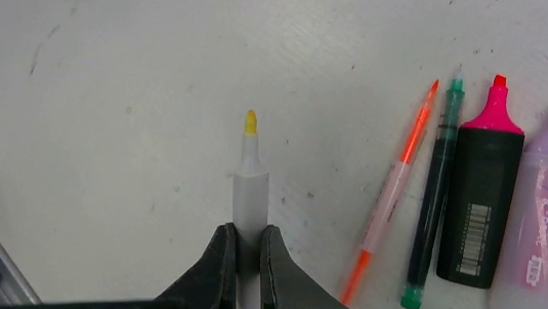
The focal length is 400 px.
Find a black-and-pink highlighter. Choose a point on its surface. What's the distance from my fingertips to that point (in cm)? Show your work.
Where the fingertips would meet: pixel (248, 219), depth ≈ 14.9 cm
Black-and-pink highlighter: pixel (491, 141), depth ≈ 18.1 cm
Forward = object depth - fingertip depth = 18.1 - 14.9 = 3.2 cm
Right of the fingertips ≈ 11.0 cm
Down from the fingertips ≈ -3.1 cm
Straight-line distance = √(forward² + right² + down²) = √(3.2² + 11.0² + (-3.1)²) = 11.9 cm
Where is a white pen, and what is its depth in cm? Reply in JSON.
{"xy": [251, 177], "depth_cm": 13.5}
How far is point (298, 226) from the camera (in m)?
0.225
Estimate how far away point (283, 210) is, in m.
0.229
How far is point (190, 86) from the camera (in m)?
0.255
